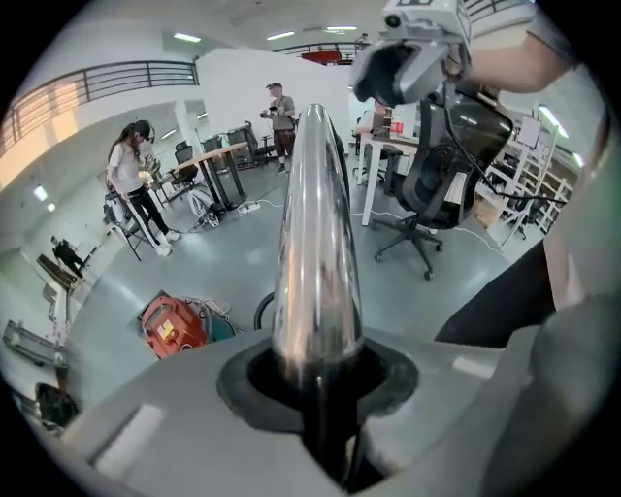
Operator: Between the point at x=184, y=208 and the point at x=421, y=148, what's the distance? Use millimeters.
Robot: About 3236 mm, straight-line.
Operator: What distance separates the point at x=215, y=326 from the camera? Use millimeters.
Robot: The point at x=215, y=326 sits about 494 mm away.
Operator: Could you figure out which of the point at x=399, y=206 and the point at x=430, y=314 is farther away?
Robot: Probably the point at x=399, y=206.
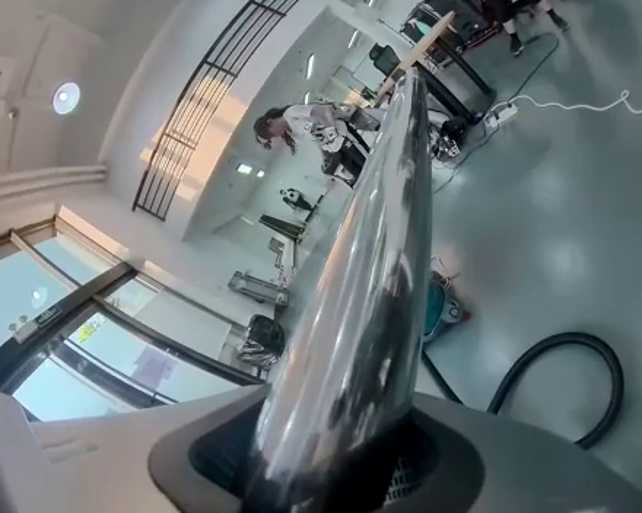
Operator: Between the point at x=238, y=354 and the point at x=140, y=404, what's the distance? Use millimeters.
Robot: About 1330 mm, straight-line.
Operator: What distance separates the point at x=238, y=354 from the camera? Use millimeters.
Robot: The point at x=238, y=354 sits about 2611 mm away.
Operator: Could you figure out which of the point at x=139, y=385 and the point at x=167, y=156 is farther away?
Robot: Probably the point at x=167, y=156.
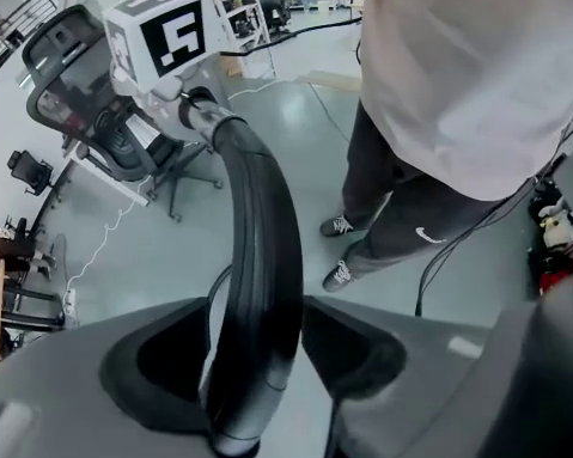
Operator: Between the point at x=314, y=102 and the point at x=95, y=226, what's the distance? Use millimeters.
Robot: About 2446 mm, straight-line.
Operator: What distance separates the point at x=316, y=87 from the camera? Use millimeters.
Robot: The point at x=316, y=87 sits about 1399 mm away.
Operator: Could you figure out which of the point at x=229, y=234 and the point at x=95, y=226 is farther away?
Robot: Probably the point at x=95, y=226.
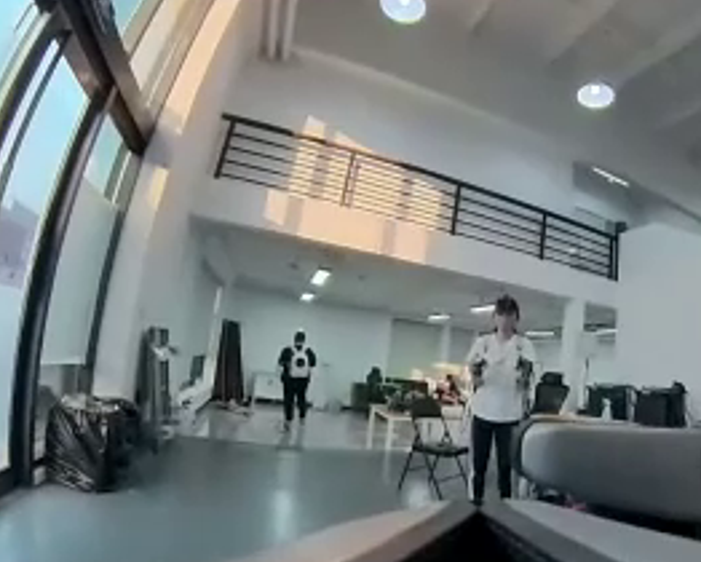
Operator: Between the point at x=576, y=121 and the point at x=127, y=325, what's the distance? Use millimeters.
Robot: About 6528 mm, straight-line.
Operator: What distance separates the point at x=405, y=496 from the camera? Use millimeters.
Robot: The point at x=405, y=496 sits about 2988 mm away.
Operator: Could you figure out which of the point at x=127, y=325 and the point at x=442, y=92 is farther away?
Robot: Probably the point at x=442, y=92.
